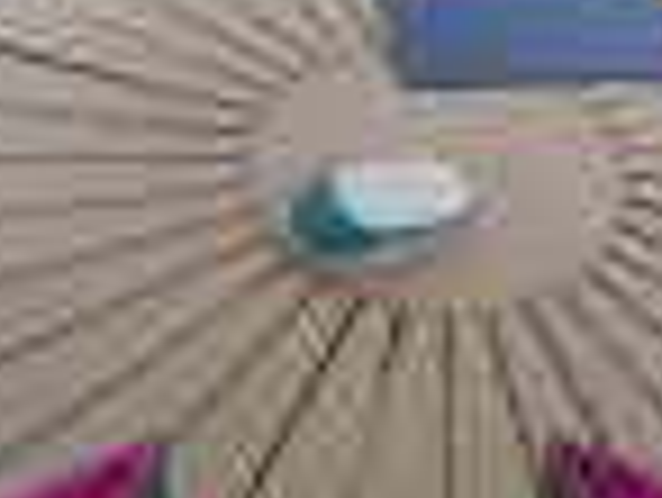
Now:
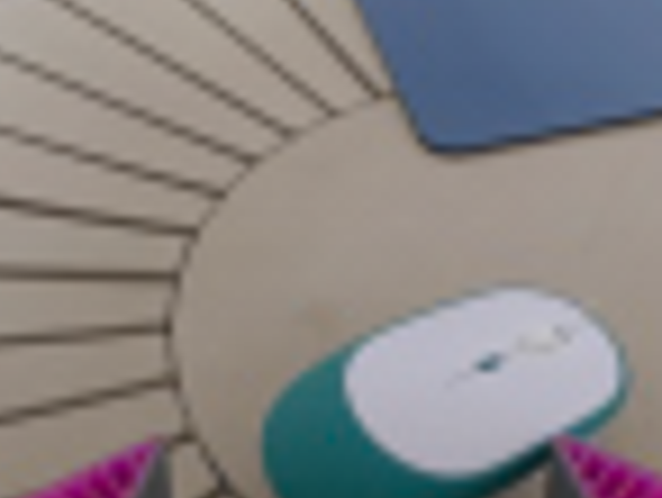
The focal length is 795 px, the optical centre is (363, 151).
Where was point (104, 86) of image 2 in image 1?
[206, 20]
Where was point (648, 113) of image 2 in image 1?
[537, 79]
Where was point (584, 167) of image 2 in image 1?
[487, 106]
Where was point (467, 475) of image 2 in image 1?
[380, 234]
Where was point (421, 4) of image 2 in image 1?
out of view
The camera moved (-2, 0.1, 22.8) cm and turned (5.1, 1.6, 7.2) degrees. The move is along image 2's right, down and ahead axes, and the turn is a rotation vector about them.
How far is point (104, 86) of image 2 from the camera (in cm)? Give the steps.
Match in image 1: (206, 20)
Lens distortion: too large to triangulate
Estimated depth ≈ 37.3 cm
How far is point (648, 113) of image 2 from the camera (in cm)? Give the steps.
Match in image 1: (537, 79)
Lens distortion: too large to triangulate
Estimated depth ≈ 32.7 cm
